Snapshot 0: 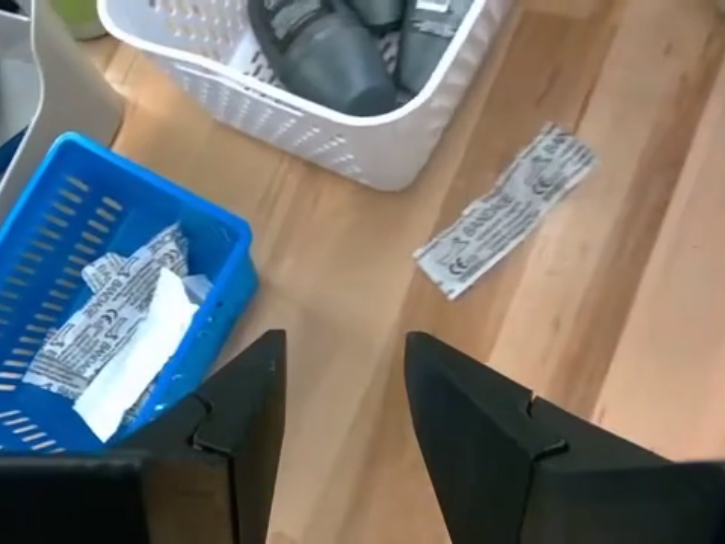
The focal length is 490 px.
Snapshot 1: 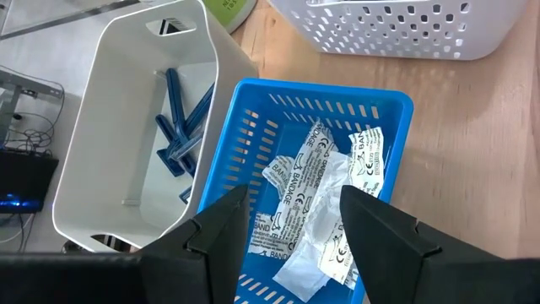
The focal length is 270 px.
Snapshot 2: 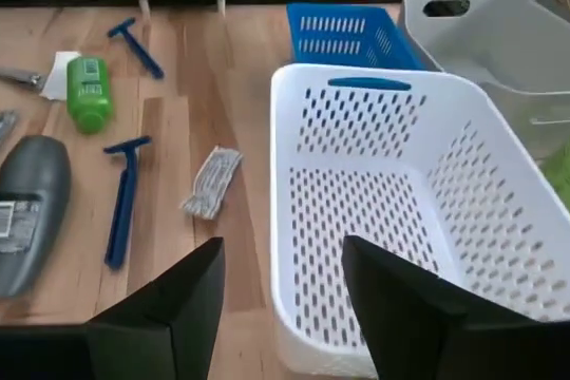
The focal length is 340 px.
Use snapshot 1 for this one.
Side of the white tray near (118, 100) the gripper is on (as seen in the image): right
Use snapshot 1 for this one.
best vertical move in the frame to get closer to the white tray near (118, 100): up
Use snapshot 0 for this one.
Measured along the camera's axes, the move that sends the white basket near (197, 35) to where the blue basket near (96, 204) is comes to 54 mm left, 87 mm down and 4 mm forward.
